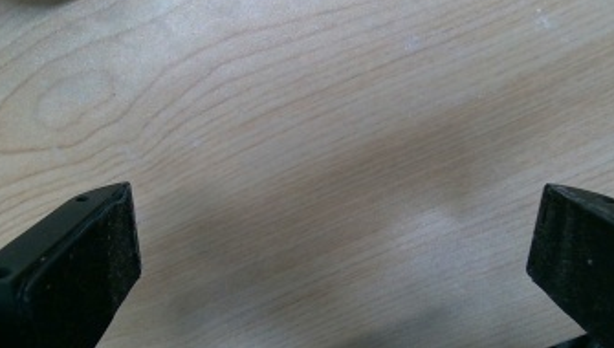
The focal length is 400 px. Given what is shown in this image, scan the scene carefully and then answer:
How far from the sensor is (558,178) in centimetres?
11.2

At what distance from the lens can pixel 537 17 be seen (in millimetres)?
105

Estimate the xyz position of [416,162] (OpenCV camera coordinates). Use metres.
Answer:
(0.030, -0.003, 0.111)

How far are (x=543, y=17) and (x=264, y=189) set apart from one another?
0.279ft

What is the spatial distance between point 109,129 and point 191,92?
0.026 metres

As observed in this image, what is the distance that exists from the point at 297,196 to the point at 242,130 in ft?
0.079

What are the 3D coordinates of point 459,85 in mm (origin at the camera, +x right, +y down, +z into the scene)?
(40, -23, 107)

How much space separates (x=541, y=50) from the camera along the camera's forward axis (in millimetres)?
106

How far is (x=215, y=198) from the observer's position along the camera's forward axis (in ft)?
0.372

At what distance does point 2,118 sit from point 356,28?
10.2 centimetres

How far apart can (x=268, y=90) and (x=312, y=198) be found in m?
0.032

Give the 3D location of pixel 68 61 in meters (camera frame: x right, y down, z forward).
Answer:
(-0.065, -0.031, 0.107)

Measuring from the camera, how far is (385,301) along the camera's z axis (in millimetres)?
118

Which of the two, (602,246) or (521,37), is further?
(521,37)

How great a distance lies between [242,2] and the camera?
0.343ft

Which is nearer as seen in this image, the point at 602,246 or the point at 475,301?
the point at 602,246

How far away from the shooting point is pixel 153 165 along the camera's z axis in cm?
11.2

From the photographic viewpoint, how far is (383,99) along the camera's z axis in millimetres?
108

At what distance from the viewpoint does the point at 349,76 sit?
0.107m

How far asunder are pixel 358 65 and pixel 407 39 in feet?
0.046
